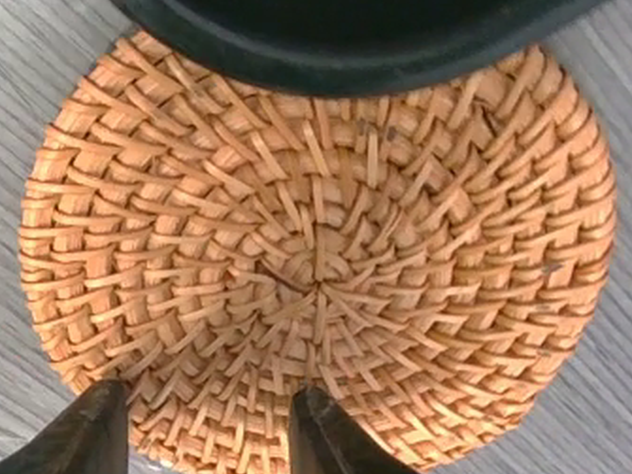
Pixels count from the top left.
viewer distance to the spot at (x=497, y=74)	13 centimetres
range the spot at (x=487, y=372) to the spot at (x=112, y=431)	7 centimetres
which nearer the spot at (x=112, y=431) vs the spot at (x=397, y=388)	the spot at (x=112, y=431)
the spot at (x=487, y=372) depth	14 centimetres
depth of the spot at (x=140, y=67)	12 centimetres
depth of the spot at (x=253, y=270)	14 centimetres
